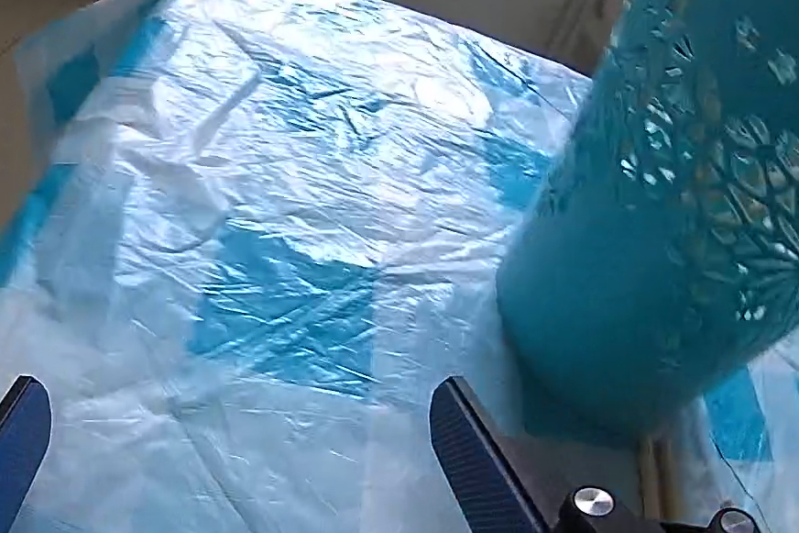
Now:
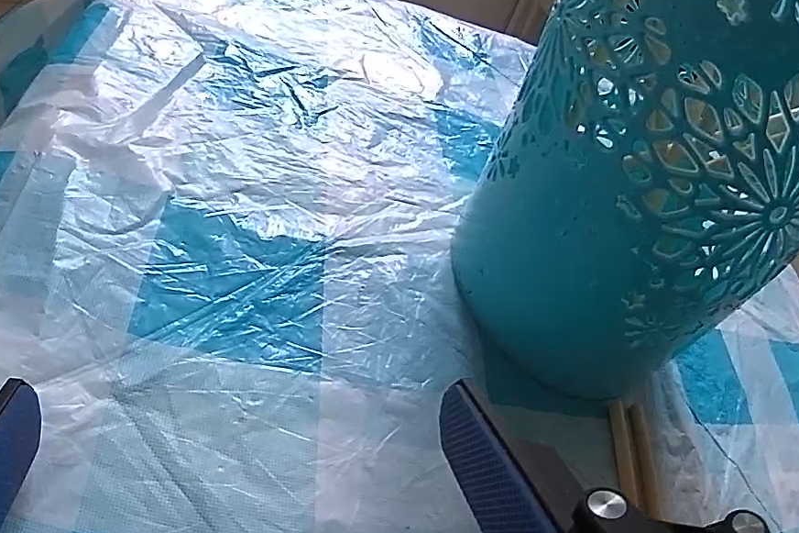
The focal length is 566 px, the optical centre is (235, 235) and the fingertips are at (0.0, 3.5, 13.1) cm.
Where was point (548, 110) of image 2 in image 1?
[600, 152]
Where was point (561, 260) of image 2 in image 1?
[604, 297]
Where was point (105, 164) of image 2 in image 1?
[165, 182]
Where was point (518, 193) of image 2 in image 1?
[565, 229]
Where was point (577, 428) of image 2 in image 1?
[605, 459]
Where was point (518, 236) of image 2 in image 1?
[562, 272]
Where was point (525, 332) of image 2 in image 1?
[563, 365]
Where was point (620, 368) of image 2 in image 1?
[652, 403]
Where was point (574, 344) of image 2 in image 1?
[609, 378]
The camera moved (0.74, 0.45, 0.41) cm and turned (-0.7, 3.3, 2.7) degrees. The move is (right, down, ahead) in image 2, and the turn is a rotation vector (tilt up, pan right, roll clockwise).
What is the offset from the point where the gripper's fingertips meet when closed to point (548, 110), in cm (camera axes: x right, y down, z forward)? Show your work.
Same point in image 1: (600, 152)
Lens distortion: significant, but it mostly cancels in the depth
Without the rotation = (600, 152) rotated by (0.7, -3.3, -2.7) degrees = (552, 132)
Disparity in y = 132 − 110 = 22 px
Pixels from centre = 132 − 235 = -103 px
Depth = (focal length × move down − pixels from centre × move ahead) / disparity = (566 × 0.45 − (-103) × 0.41) / 22 = (254.7 − (-42.23)) / 22 = 296.93 / 22 = 13.5 cm
Right of the camera ≈ 8.6 cm
Down from the camera ≈ -3.4 cm
Offset = (right, down, depth) − fingertips = (8.6, -3.4, 13.5) − (0.0, 3.5, 13.1) = (8.6, -6.9, 0.4) cm
Is that point where the fingertips would close? no
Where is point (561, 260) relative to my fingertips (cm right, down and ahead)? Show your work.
Same point in image 1: (604, 297)
Lens distortion: too large to triangulate
Estimated depth ≈ 13.8 cm
Right of the camera ≈ 9.0 cm
Down from the camera ≈ 0.7 cm
Offset = (right, down, depth) − fingertips = (9.0, 0.7, 13.8) − (0.0, 3.5, 13.1) = (9.0, -2.8, 0.7) cm
Is that point where the fingertips would close? no
